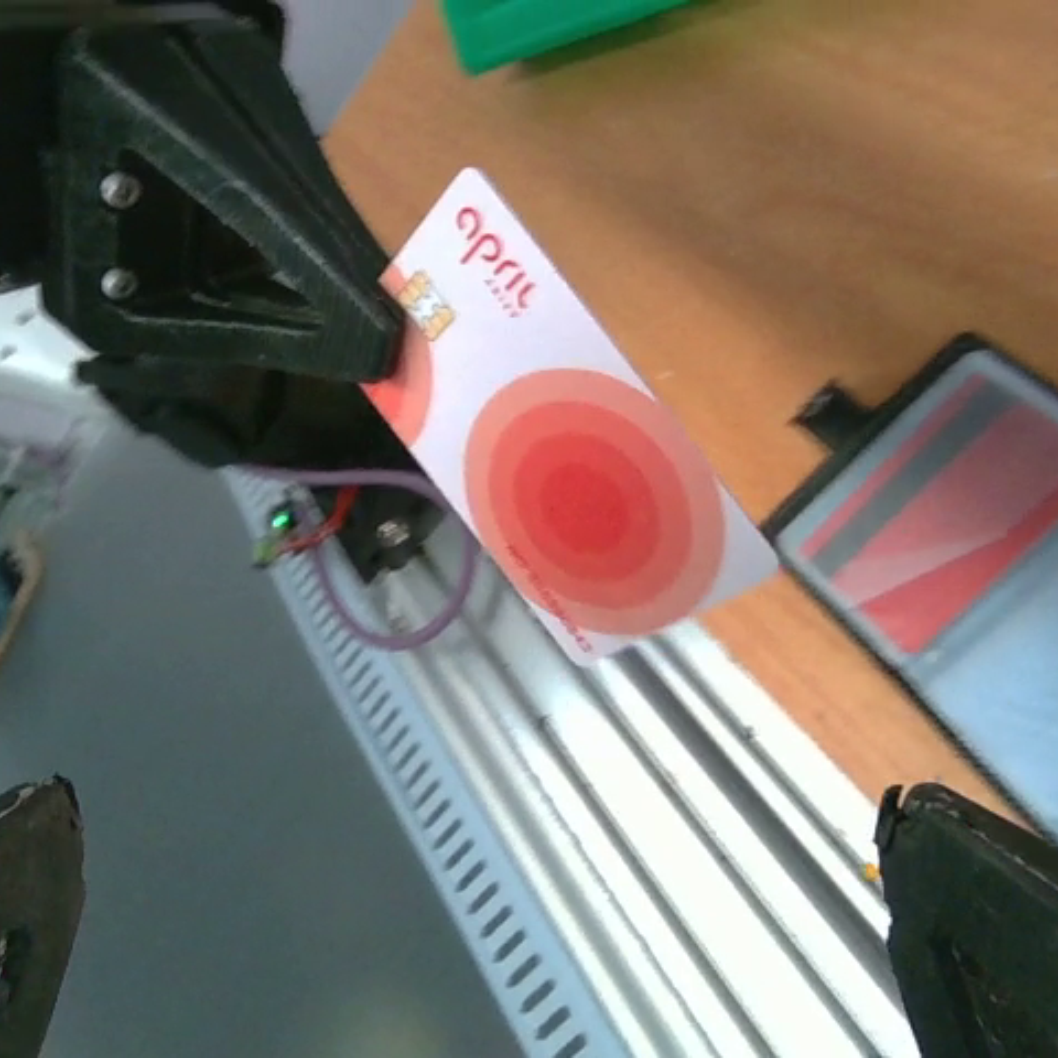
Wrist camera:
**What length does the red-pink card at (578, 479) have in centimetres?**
8.5 centimeters

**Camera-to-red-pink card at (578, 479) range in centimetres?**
15.8 centimeters

